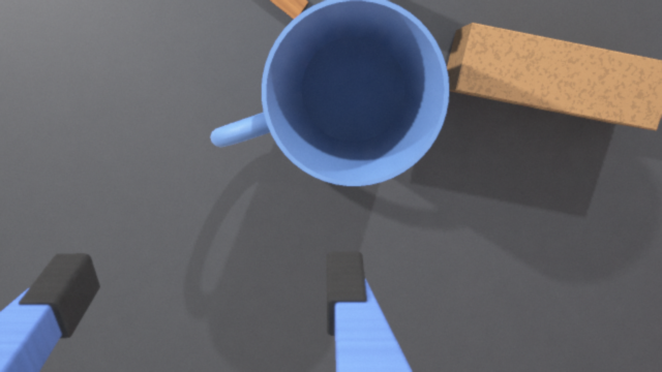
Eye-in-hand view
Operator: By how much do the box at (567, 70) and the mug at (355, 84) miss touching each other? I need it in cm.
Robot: 2.0 cm
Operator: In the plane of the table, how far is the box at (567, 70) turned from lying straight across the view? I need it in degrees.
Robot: 11°
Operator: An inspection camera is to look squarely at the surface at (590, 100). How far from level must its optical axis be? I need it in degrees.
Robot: 90°
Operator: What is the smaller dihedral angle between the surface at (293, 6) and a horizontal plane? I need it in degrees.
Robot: 0°
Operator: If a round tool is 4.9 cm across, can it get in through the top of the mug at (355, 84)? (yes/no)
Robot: yes
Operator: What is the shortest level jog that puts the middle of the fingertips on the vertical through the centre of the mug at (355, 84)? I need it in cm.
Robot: 5.7 cm
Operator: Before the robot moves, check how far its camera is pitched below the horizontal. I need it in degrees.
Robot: 77°
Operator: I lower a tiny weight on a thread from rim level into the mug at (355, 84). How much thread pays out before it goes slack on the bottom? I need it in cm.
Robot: 9.7 cm
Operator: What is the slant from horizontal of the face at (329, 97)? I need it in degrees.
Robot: 0°
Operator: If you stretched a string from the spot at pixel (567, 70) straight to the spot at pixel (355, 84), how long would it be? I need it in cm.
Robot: 12.1 cm
